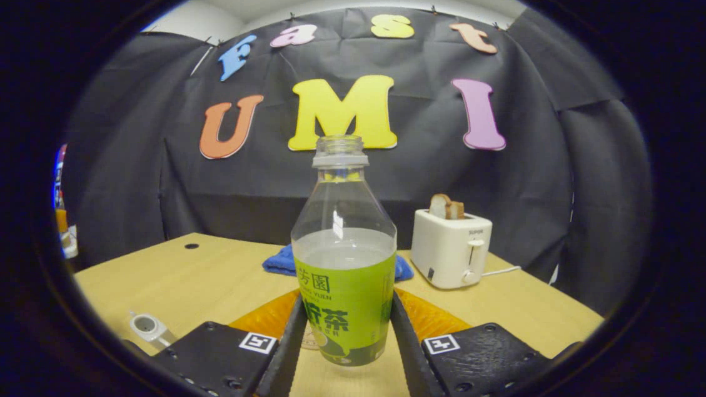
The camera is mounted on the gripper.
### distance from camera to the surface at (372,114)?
60.0 centimeters

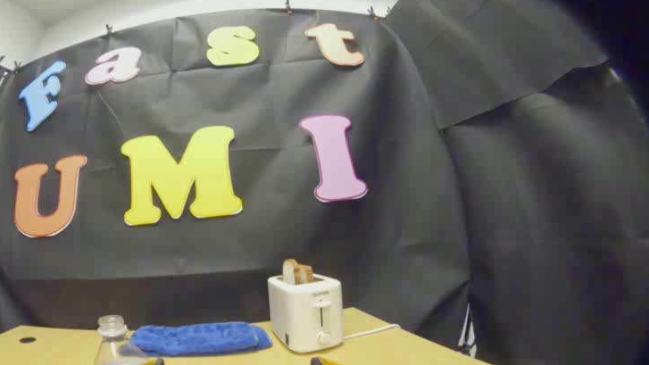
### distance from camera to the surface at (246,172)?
82.5 centimeters

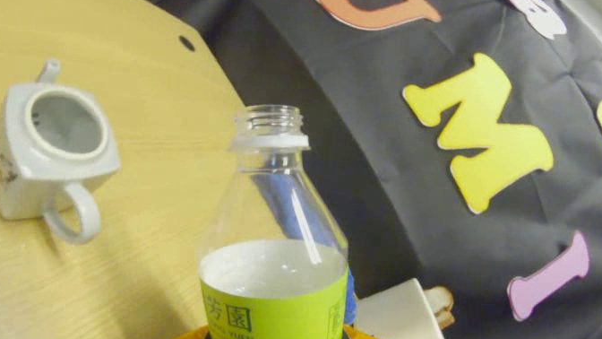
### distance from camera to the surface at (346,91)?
66.8 centimeters

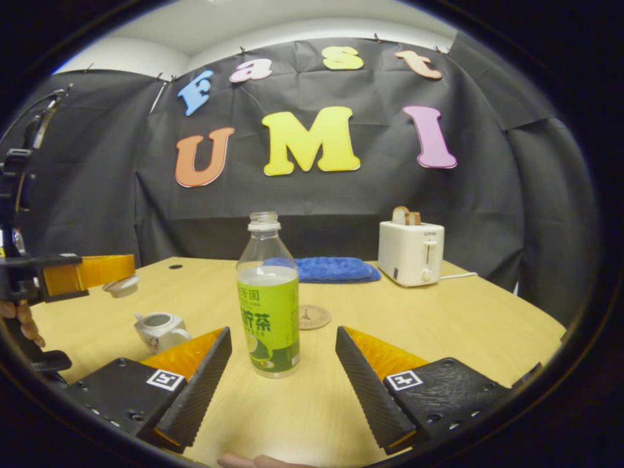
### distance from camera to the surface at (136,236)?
88.8 centimeters

